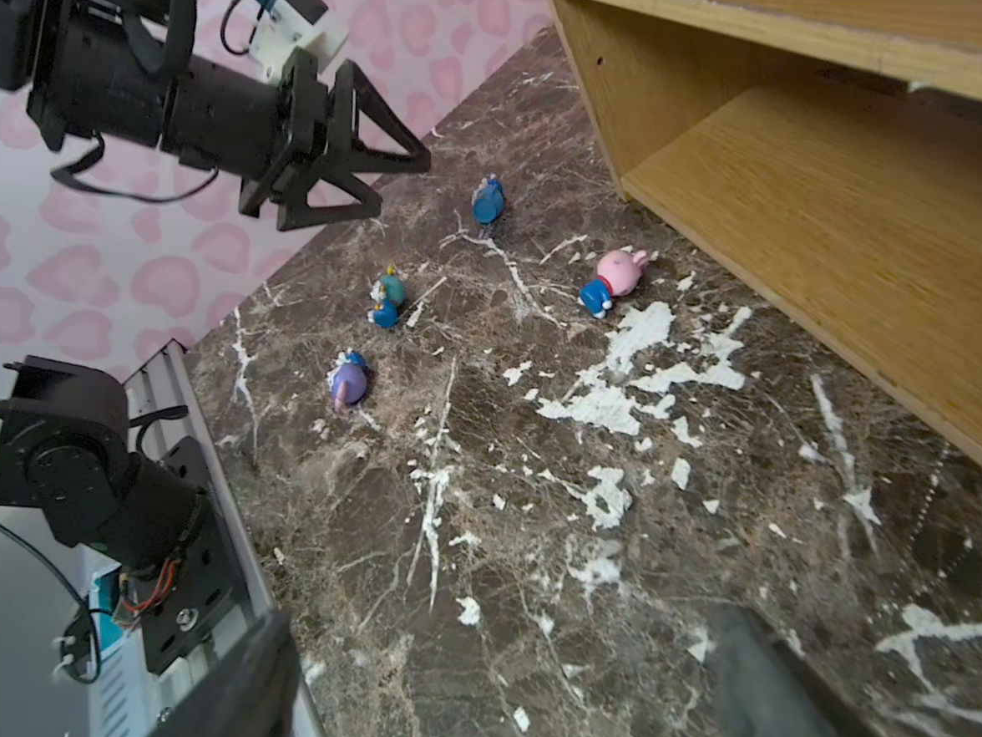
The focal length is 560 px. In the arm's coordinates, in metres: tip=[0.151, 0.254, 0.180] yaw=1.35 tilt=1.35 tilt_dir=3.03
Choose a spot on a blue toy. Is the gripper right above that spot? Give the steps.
Blue toy: at (489, 195)
Going straight down, the gripper lands: below the image
Offset right in the image ≈ -0.083 m
Offset up in the image ≈ 0.417 m
Image right, in the arm's axes = (cos(yaw), sin(yaw)) = (cos(1.35), sin(1.35)) = (0.219, 0.976)
Image up, in the arm's axes = (-sin(yaw), cos(yaw)) = (-0.976, 0.219)
Move = offset right × image right + offset up × image up = -0.083 × (0.219, 0.976) + 0.417 × (-0.976, 0.219) = (-0.425, 0.010) m
Goal = tip + move = (0.151, 0.254) + (-0.425, 0.010) = (-0.274, 0.264) m
Length of the move = √((-0.425)² + 0.010²) = 0.425 m
Lined up (within 0.02 m)? 0.425 ≥ 0.02, so no
